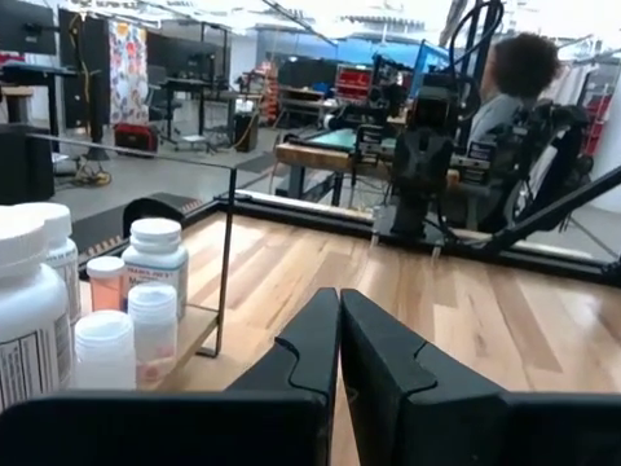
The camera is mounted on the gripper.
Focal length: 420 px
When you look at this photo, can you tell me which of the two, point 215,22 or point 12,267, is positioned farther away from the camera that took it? Farther: point 215,22
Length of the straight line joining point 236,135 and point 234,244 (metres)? Straight line: 4.86m.
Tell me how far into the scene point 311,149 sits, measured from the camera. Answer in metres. 1.84m or so.
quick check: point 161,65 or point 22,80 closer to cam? Point 22,80 is closest.
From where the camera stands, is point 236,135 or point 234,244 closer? Point 234,244 is the nearer one.
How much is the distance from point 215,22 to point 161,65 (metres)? The distance is about 0.84m.
